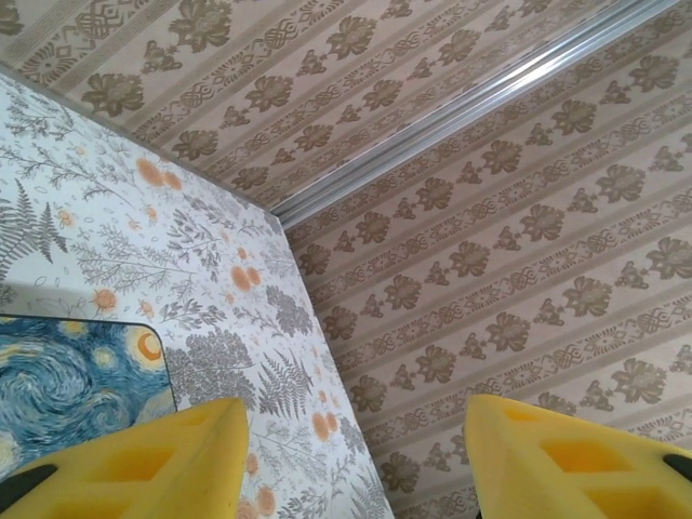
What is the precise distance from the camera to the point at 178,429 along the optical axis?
7.5 cm

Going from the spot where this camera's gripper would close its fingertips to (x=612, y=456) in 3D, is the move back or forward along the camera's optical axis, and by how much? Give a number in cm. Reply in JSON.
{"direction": "back", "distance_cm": 2.8}

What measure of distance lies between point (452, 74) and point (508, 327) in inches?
17.26

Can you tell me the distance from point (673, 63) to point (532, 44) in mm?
225

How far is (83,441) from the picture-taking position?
218 millimetres

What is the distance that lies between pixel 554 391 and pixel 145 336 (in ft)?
2.030

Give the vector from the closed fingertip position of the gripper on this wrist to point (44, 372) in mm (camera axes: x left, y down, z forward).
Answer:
(160, 24, 123)

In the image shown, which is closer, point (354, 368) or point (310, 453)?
point (310, 453)

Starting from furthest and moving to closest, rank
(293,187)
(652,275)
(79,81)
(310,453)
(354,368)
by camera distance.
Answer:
(293,187), (354,368), (652,275), (310,453), (79,81)

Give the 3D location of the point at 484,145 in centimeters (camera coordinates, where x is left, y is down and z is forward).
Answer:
(-25.0, -21.3, 77.8)

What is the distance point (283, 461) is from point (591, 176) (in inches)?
25.54

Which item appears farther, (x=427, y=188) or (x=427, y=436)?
(x=427, y=188)

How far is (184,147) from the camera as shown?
622 mm

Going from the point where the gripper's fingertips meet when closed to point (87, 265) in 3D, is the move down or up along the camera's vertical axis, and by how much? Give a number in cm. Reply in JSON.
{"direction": "up", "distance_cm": 3.0}

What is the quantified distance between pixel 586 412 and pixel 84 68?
814 mm

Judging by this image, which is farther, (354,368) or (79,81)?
(354,368)

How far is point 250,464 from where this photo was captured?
434 mm

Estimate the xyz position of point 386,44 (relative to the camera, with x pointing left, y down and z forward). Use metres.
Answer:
(-0.052, -0.307, 0.597)

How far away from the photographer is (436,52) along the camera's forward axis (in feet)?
2.132

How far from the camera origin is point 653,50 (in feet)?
2.304

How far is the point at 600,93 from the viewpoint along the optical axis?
72.0 centimetres

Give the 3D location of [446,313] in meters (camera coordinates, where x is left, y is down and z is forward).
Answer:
(-0.171, 0.094, 0.748)

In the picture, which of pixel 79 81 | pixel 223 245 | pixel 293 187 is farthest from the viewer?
pixel 293 187

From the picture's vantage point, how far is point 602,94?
71.9 cm

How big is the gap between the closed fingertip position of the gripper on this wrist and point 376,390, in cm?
70.2

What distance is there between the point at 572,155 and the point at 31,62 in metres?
0.767

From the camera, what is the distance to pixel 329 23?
526 mm
